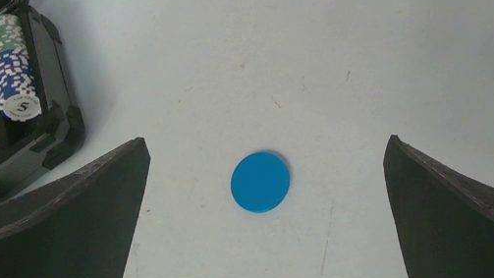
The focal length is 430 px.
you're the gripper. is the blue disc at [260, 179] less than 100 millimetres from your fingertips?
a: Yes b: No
b
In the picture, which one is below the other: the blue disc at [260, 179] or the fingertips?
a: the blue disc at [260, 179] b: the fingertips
a
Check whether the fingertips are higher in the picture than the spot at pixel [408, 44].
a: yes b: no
b
